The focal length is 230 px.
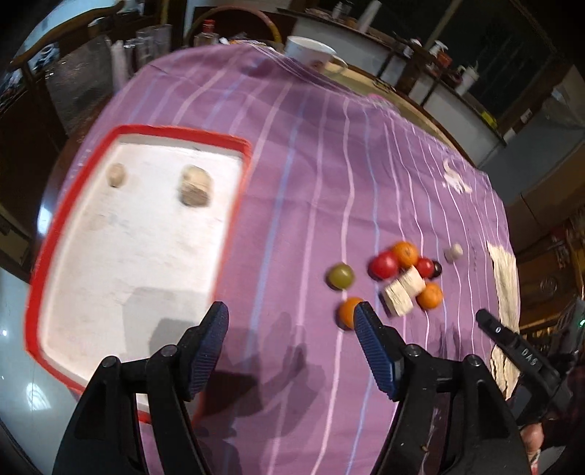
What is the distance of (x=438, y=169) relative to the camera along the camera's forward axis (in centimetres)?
42.0

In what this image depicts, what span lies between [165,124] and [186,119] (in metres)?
0.03

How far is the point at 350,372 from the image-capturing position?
0.632ft

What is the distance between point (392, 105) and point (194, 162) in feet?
1.85

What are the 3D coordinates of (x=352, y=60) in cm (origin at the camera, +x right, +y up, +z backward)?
(40.8, 123.8, -108.2)

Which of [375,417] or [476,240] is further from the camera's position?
[476,240]

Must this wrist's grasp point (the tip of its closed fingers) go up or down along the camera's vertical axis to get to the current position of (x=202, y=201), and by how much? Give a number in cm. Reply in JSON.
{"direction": "up", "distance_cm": 8.0}

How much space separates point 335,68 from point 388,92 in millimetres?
229

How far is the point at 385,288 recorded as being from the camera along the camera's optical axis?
243 mm

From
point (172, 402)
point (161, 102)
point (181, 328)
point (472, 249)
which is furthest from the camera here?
point (472, 249)

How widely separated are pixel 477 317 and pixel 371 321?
0.675ft

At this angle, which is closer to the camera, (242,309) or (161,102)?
(242,309)

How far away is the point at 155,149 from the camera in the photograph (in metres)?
0.23

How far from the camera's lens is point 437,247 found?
0.30 m

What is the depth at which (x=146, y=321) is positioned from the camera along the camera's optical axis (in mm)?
161

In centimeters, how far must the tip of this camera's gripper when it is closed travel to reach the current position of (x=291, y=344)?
8.2

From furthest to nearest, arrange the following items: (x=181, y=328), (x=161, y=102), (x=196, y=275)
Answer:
(x=161, y=102) > (x=196, y=275) > (x=181, y=328)

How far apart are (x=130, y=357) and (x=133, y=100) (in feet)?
1.14

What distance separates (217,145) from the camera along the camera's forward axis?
247mm

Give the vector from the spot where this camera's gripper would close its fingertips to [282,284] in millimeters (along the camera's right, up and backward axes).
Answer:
(-9, -3, -82)

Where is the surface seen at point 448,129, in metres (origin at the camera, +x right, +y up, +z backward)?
(1.172, 0.869, -1.210)

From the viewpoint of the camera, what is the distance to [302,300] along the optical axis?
21.2cm

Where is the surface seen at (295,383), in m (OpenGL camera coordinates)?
(0.004, -0.125, -0.176)

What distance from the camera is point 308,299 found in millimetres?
214

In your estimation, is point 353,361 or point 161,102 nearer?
point 353,361

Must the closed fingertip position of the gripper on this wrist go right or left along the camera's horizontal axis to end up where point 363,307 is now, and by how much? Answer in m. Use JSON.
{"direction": "right", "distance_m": 0.035}

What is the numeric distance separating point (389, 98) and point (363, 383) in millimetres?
797
